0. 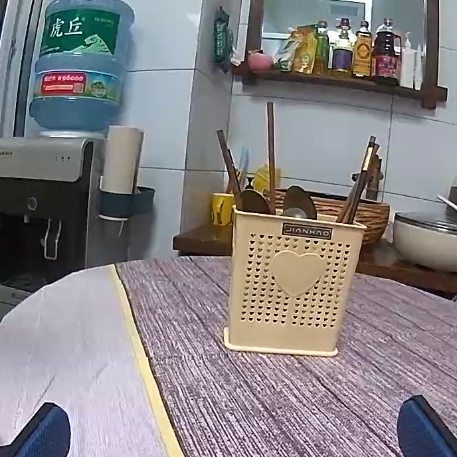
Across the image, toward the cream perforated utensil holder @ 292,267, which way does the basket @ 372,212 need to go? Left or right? Left
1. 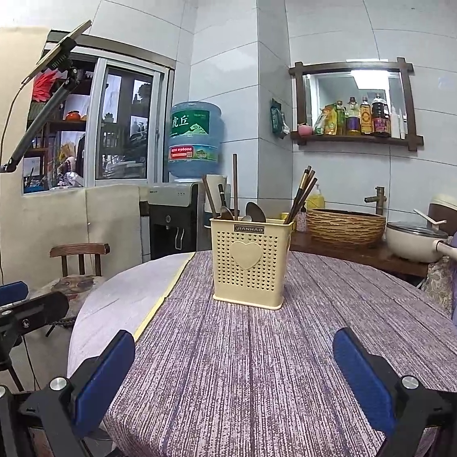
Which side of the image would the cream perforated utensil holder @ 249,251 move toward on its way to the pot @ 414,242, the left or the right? Right
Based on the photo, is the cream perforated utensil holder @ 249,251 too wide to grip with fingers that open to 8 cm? Yes
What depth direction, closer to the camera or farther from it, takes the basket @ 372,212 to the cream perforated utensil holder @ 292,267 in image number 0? Closer
